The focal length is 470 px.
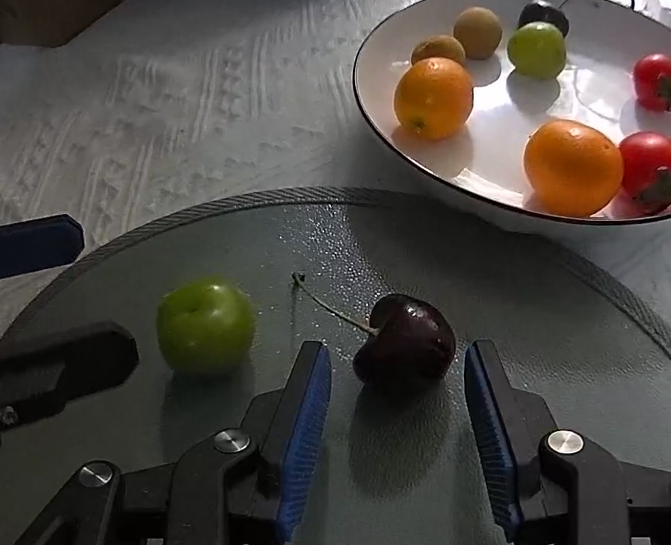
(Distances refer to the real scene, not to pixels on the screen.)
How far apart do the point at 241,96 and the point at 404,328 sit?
173mm

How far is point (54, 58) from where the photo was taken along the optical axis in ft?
1.045

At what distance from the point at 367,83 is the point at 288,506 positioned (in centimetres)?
16.4

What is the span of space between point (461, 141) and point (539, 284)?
0.071 m

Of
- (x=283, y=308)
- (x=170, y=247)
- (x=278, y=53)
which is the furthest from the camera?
(x=278, y=53)

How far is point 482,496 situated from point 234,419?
78 mm

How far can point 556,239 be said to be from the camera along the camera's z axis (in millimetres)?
156

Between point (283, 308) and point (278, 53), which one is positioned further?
point (278, 53)

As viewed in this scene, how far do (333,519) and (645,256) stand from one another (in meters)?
0.140

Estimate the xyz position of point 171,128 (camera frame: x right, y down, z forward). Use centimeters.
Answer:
(-8.9, -7.4, 23.1)

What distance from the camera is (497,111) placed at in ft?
0.630

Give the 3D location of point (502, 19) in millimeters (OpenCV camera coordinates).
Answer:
(89, -139, 217)

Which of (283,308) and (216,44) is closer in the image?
(283,308)

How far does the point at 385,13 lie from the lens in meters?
0.267

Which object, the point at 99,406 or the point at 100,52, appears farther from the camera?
the point at 100,52

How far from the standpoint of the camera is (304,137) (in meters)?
0.210

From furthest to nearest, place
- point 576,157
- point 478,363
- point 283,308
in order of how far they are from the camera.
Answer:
point 283,308 → point 576,157 → point 478,363

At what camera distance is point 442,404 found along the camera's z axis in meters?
0.133

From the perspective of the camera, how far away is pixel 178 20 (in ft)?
1.008

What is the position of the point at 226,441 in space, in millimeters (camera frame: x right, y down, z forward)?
(-21, 32, 83)

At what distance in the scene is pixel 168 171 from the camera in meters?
0.214

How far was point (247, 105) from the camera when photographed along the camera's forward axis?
231mm

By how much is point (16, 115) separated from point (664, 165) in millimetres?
397
